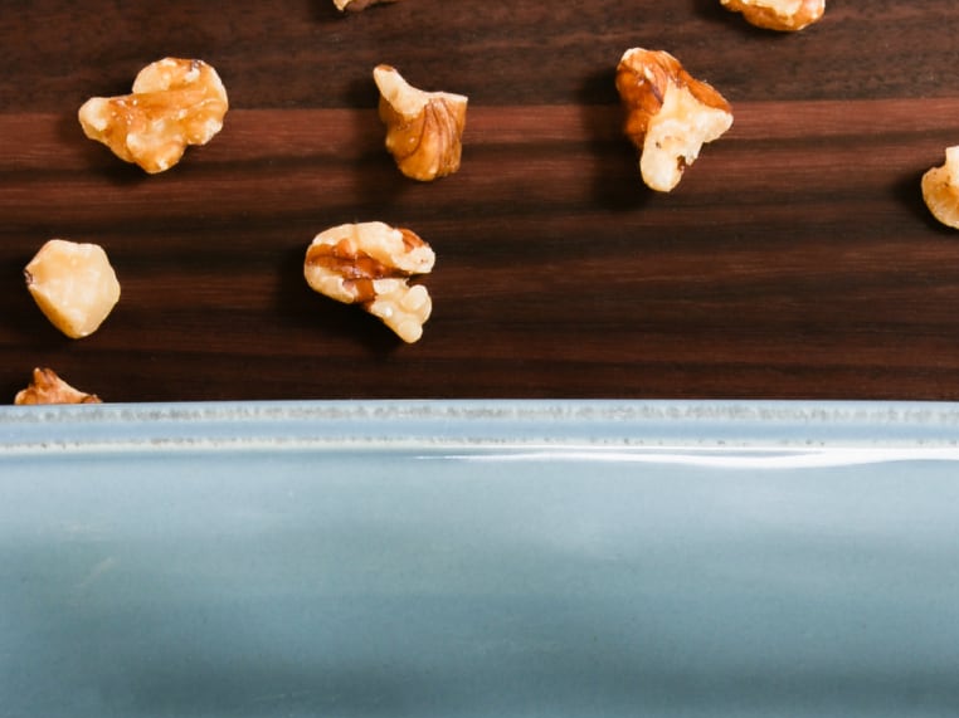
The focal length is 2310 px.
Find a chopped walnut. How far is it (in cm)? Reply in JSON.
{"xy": [159, 113], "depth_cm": 27.2}
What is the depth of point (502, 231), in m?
0.275
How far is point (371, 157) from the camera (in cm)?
27.5
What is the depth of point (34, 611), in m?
0.251
